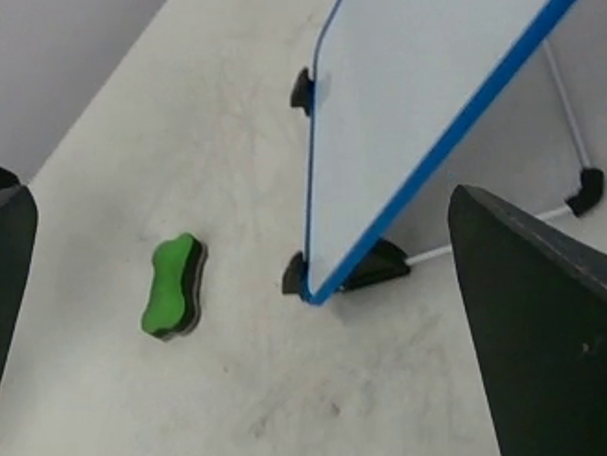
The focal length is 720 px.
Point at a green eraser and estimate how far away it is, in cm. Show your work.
Pixel: (172, 312)
Endpoints: (167, 338), (185, 232)
Size in pixels = √((185 − 167)² + (338 − 232)²) = 108 px
Real size ≈ 7.5 cm
Distance = focal length × real size / size in pixels = 720 × 7.5 / 108 = 50.0 cm
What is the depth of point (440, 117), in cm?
28.1
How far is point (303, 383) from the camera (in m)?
0.401
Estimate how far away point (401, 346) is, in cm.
37.5
